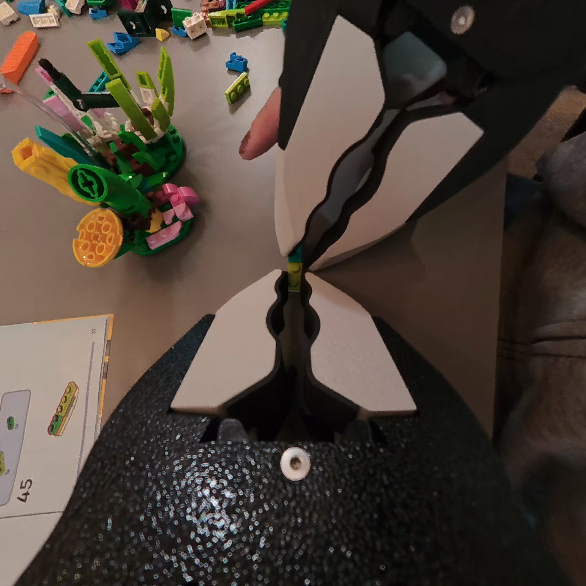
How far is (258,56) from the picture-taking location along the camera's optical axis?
0.664 feet

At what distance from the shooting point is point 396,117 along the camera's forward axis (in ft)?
0.322

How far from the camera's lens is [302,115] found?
3.57 inches

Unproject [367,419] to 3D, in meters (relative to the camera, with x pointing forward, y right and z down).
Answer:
(0.062, 0.019, 0.032)

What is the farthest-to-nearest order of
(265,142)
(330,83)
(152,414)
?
(265,142) > (330,83) > (152,414)

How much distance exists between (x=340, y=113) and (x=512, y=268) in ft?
0.613

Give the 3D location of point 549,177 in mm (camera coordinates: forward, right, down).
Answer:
(159, 166, -74)

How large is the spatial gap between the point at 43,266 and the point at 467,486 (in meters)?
0.238

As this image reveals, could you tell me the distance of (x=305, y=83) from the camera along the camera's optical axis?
0.279 feet

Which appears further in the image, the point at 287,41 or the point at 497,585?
the point at 287,41

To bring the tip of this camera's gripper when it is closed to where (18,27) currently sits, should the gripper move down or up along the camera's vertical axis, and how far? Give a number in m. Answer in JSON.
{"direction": "up", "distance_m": 0.246}

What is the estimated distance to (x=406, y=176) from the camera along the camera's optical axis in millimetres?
101

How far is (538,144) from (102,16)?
1.397m

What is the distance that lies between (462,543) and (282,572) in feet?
0.096

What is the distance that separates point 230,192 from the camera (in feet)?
0.555

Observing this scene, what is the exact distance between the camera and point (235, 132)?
18.3cm

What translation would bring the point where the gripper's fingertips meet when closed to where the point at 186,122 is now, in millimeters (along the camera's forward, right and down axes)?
(46, -83, -122)

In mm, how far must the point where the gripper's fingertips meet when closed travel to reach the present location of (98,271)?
128

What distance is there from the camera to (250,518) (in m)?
0.042

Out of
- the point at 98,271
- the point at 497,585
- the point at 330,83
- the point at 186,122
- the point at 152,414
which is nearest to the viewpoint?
the point at 497,585

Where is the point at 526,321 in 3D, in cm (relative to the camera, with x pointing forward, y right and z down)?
(14.4, 13.6, 1.7)

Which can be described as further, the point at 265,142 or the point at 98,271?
the point at 98,271

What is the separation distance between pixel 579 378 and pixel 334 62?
160mm

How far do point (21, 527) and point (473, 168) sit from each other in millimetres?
265

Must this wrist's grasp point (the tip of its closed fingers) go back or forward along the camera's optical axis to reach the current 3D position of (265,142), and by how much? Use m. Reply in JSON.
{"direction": "back", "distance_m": 0.028}

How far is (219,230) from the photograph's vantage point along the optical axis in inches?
6.37

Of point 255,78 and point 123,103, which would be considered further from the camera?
point 255,78
